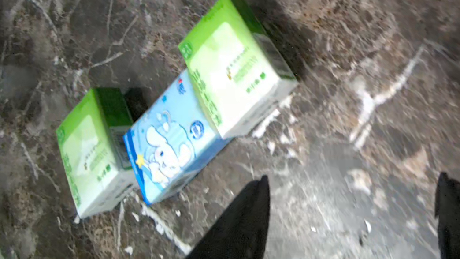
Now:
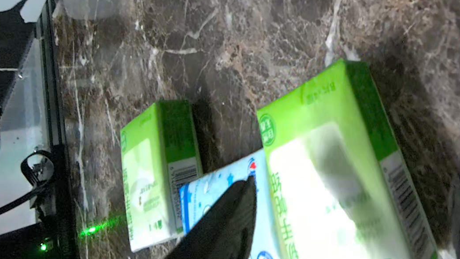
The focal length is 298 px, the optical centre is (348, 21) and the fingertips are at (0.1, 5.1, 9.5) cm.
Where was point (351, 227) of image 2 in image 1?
[241, 69]
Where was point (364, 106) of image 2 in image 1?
[241, 11]
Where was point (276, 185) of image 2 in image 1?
[196, 77]
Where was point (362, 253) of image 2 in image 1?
[249, 76]
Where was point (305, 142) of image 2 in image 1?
[210, 41]
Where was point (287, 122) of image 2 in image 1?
[198, 36]
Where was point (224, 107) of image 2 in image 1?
[152, 81]
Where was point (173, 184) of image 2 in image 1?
[115, 139]
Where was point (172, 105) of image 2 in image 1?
[107, 90]
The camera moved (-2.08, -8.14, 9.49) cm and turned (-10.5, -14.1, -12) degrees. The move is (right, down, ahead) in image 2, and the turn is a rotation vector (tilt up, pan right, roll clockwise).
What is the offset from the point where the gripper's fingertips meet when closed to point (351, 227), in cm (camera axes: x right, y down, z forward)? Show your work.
In image 1: (241, 69)
Lens distortion: small
Corrected for the turn = (241, 69) rotated by (10.5, 14.1, 12) degrees = (317, -1)
Disparity in y = -1 - 227 = -228 px
Pixels from centre = -1 - 21 = -22 px
Depth = (focal length * move down - pixels from centre * move ahead) / disparity = (298 * (-8.14) - (-22) * 9.49) / (-228) = (-2425.72 - (-208.78)) / (-228) = -2216.94 / (-228) = 9.7 cm
Right of the camera: about 0.1 cm
Down from the camera: about 6.3 cm
From the fingertips = (right, down, depth) - fingertips = (0.1, 6.3, 9.7) - (0.1, 5.1, 9.5) = (0.0, 1.2, 0.2) cm
Between the fingers? maybe
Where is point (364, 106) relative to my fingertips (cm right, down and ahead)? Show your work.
In image 1: (241, 11)
Lens distortion: small
Corrected for the turn = (241, 11) rotated by (10.5, 14.1, 12) degrees = (326, -57)
Disparity in y = -57 - 106 = -163 px
Pixels from centre = -57 - 21 = -78 px
Depth = (focal length * move down - pixels from centre * move ahead) / disparity = (298 * (-8.14) - (-78) * 9.49) / (-163) = (-2425.72 - (-740.22)) / (-163) = -1685.5 / (-163) = 10.3 cm
Right of the camera: about 0.6 cm
Down from the camera: about 2.8 cm
From the fingertips = (right, down, depth) - fingertips = (0.6, 2.8, 10.3) - (0.1, 5.1, 9.5) = (0.5, -2.3, 0.8) cm
Between the fingers? no
